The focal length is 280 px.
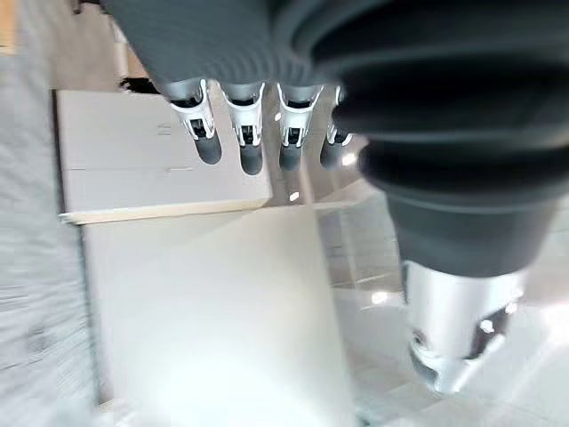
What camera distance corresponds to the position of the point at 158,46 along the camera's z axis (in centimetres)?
7.5

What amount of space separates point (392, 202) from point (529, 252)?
0.136ft

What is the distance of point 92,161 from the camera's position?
1.901 metres

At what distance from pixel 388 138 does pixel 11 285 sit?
6.314ft

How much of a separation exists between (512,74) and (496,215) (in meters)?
0.036

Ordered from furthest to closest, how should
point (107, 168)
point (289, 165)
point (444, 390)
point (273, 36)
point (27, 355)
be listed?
point (107, 168), point (27, 355), point (289, 165), point (444, 390), point (273, 36)

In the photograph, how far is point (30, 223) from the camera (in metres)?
1.584

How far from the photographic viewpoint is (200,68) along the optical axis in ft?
0.268

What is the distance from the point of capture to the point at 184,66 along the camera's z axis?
0.269 feet

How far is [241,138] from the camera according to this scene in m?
0.166

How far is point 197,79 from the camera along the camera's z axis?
3.56 inches

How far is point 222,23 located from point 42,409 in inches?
82.73

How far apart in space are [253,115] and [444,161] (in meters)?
0.106

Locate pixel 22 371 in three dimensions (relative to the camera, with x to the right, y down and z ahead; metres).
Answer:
(-1.307, 0.694, 1.336)

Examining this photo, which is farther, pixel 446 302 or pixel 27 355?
pixel 27 355

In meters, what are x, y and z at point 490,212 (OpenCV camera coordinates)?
(0.050, -0.004, 0.070)

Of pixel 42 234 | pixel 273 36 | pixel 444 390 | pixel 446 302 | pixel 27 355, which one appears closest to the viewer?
pixel 273 36

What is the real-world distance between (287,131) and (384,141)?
0.304 ft

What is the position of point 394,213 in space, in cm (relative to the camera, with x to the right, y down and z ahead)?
(3.4, -0.5, 9.2)

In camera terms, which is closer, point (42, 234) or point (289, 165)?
point (289, 165)

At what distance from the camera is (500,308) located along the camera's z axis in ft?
0.320

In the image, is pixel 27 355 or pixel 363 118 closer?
pixel 363 118

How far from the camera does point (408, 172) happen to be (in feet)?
0.248
